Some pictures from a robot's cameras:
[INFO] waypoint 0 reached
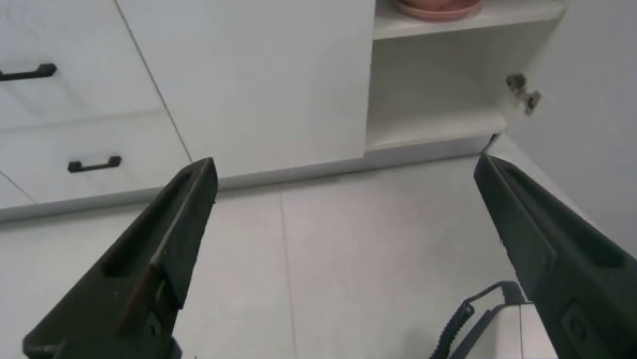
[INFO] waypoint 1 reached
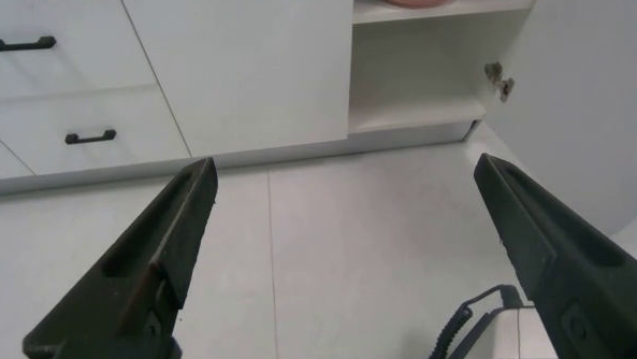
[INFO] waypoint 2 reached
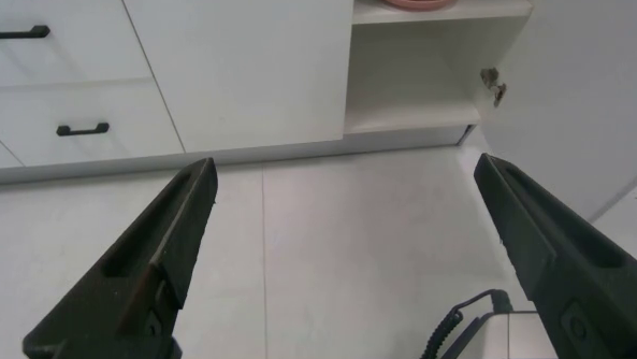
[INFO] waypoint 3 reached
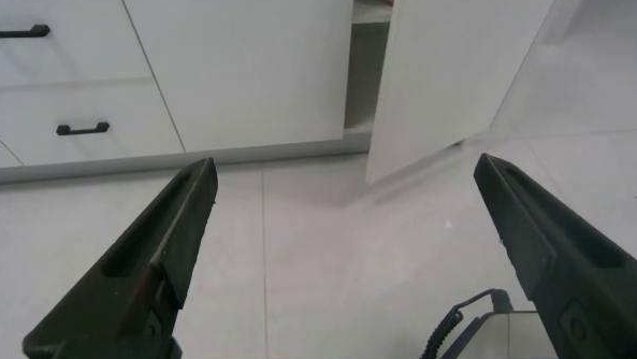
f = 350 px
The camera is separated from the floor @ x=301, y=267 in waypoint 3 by 786 mm.
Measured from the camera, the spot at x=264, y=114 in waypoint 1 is 797 mm away.
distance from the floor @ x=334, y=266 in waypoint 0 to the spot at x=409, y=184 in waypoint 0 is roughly 305 mm
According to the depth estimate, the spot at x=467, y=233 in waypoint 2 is 844 mm from the camera.
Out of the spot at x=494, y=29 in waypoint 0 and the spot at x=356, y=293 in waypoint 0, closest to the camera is the spot at x=356, y=293 in waypoint 0.
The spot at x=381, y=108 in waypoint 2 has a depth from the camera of 945 mm.
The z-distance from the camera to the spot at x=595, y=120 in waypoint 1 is 636 mm.
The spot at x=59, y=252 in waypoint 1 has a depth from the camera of 829 mm.
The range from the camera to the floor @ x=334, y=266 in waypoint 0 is 788 mm.
